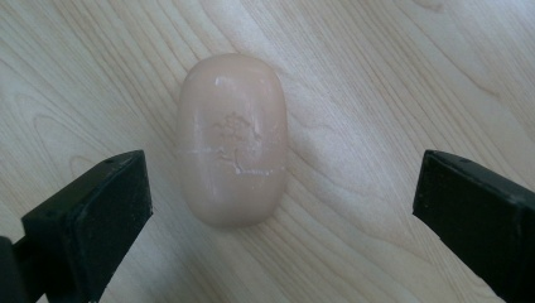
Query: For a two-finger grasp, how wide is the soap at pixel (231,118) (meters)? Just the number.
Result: 0.055
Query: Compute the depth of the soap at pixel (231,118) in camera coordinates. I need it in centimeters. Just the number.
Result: 13.3
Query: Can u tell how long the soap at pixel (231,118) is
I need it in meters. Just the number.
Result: 0.088
